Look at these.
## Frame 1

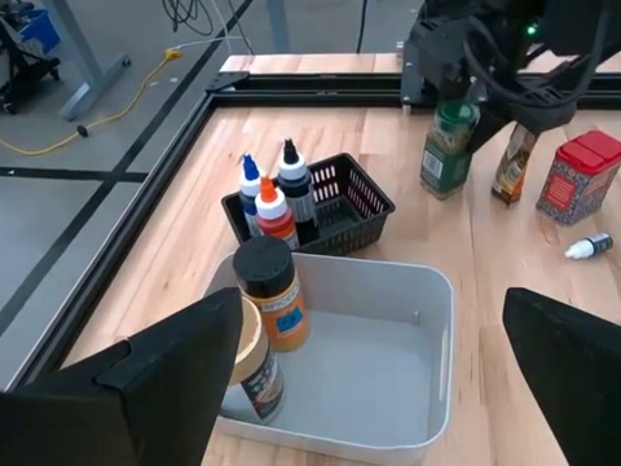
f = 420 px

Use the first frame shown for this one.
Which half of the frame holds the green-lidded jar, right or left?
right

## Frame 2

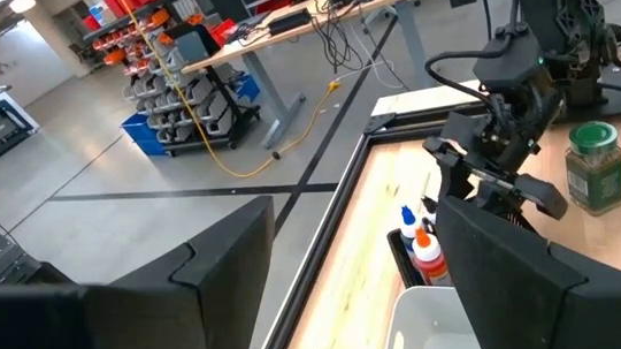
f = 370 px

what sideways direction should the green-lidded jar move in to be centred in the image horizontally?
left

